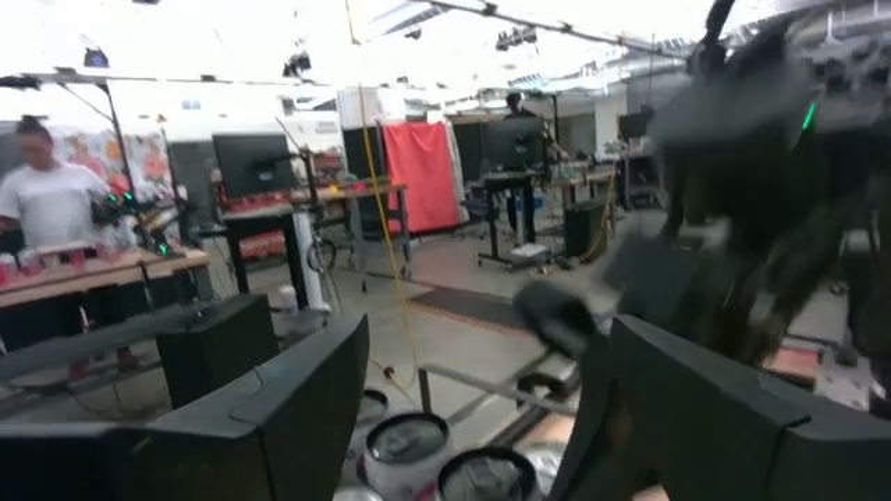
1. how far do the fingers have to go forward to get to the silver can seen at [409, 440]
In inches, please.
About 5.2 inches
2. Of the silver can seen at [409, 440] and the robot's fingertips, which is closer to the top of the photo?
The robot's fingertips
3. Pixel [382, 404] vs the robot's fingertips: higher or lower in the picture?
Lower
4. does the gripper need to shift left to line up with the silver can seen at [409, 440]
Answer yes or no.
Yes
